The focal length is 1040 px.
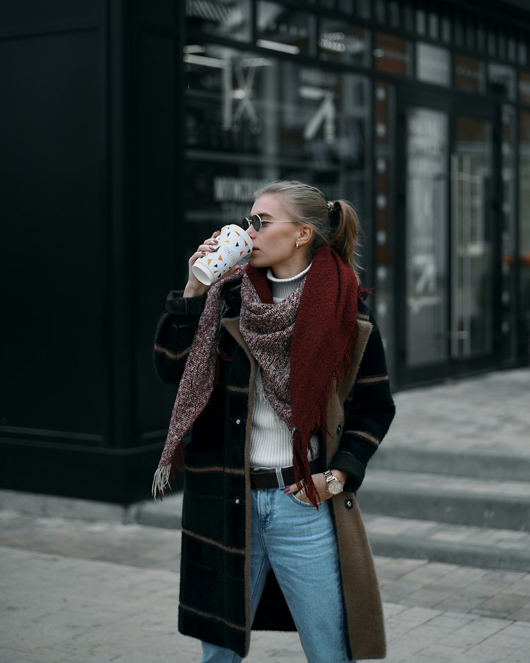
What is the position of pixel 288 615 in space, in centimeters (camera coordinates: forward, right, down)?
(322, 7, 88)

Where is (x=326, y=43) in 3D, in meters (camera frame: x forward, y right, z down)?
(8.83, 0.52, -2.45)

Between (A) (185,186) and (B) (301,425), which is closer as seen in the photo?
(B) (301,425)

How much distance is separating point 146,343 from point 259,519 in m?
3.67

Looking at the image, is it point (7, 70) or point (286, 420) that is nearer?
point (286, 420)

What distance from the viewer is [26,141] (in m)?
6.85

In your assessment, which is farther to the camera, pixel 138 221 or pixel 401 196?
pixel 401 196

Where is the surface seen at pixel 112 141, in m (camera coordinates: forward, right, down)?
(6.46, -0.95, -1.18)

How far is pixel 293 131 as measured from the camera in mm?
8678

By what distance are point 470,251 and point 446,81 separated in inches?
69.7

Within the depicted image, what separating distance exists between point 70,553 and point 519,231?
745 cm

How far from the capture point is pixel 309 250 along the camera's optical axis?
3.18 meters

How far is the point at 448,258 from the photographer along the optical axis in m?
10.5

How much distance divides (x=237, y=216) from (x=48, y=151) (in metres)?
1.76

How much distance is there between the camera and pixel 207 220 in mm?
7593

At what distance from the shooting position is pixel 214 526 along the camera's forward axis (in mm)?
3133

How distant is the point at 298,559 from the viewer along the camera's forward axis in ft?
9.91

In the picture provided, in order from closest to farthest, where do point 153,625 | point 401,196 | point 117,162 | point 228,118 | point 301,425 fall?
point 301,425 < point 153,625 < point 117,162 < point 228,118 < point 401,196

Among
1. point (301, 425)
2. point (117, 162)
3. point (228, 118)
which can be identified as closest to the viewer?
point (301, 425)

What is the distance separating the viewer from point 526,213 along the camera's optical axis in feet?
39.5

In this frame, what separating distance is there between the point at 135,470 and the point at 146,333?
2.86 ft

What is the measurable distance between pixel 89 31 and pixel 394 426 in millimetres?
3653

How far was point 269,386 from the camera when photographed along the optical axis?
3.05m
